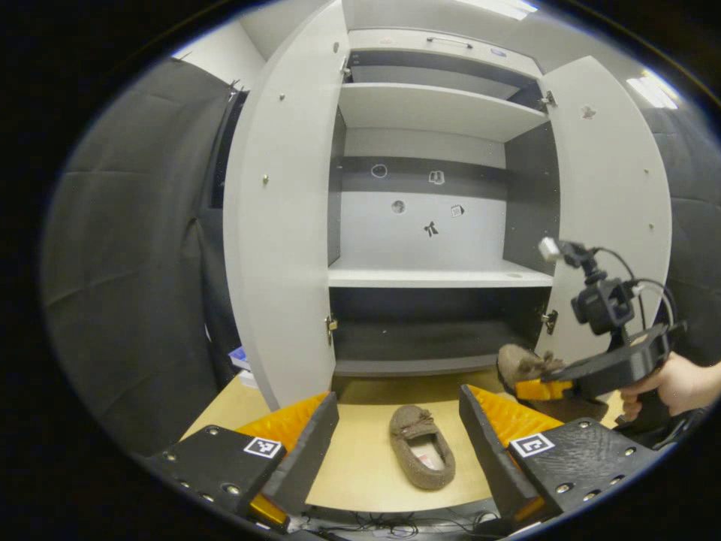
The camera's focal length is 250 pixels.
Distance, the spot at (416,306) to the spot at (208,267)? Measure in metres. Roughly 0.858 metres.
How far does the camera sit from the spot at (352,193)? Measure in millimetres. Roughly 635 millimetres.
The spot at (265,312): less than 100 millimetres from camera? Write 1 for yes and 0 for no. 0
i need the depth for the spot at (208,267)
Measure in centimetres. Roughly 88.5 centimetres.
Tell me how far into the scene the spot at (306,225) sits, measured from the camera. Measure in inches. Roughly 11.7 inches.
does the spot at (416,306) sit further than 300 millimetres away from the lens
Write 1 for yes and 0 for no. 1
